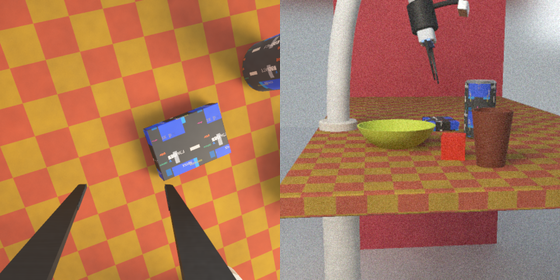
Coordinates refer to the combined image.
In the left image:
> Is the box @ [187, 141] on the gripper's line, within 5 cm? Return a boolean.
false
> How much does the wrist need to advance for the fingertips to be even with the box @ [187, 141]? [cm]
That'd be 10.2 cm.
